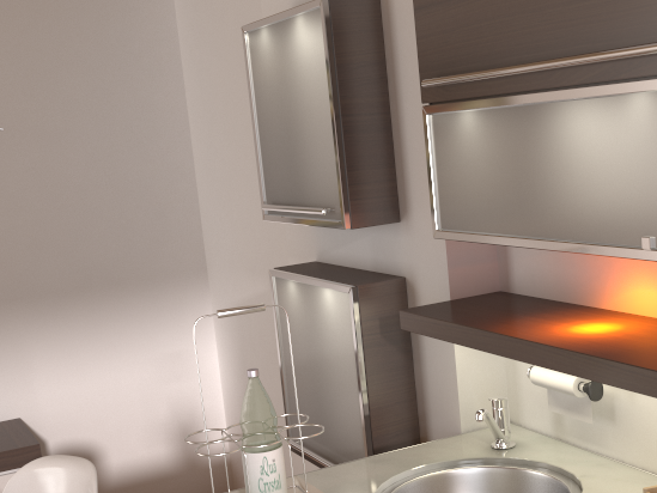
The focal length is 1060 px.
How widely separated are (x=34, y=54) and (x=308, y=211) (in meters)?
2.16

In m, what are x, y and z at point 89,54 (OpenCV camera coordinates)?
(-1.04, -0.84, 4.69)

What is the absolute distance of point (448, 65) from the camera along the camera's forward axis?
224 centimetres

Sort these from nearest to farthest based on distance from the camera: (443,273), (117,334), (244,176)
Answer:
(443,273), (244,176), (117,334)

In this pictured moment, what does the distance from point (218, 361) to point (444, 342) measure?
96.1 inches

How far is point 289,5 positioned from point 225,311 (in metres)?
1.38

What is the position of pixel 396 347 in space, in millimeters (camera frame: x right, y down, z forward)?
(186, 277, 2887)

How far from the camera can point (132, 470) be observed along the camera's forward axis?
4.87m

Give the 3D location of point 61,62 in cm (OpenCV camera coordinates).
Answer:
(-115, -79, 464)

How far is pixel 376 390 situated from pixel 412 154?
25.3 inches

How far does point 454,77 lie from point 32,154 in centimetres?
289

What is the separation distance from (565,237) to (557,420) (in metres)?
0.78

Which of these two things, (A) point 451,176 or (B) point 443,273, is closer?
(A) point 451,176

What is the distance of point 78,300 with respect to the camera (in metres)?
4.73

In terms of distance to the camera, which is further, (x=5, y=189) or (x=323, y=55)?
(x=5, y=189)

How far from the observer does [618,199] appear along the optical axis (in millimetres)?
1820

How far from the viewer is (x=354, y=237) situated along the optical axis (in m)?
3.14

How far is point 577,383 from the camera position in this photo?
2.36 meters

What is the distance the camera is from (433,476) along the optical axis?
2.49 metres

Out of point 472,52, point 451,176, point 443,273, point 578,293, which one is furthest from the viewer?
point 443,273

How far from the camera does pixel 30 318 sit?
15.2ft

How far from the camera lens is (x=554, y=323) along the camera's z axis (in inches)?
89.3

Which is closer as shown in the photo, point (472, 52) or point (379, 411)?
point (472, 52)
